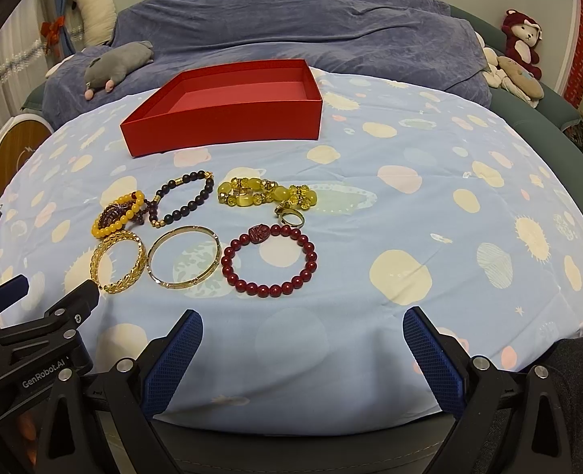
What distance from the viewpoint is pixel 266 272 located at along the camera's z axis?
0.546 feet

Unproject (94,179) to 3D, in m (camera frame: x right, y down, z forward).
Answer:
(-0.261, -0.077, 0.247)

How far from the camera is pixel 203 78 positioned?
389 mm

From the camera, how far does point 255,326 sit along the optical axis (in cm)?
14.2

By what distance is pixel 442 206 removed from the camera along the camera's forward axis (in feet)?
0.67

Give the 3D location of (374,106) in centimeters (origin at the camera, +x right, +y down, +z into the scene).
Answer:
(13.0, -21.1, 34.6)

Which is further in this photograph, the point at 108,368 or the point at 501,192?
the point at 501,192

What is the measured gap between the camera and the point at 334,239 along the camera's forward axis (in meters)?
0.18

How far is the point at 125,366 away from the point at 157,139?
266 mm

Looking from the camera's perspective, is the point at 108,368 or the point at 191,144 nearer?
the point at 108,368

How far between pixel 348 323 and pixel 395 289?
42 mm

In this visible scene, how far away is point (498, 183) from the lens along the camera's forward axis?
23.5 cm

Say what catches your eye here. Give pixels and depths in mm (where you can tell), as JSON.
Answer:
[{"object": "cloth", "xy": [423, 222], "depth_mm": 193}, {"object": "open red box", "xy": [230, 129], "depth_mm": 253}, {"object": "gold bangle", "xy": [181, 286]}, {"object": "gold ring", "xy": [292, 218]}]

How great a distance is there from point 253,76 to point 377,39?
995 mm

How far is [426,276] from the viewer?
0.16 meters

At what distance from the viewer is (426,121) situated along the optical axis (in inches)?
12.82

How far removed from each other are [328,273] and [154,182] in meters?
0.20

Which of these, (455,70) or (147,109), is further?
(455,70)
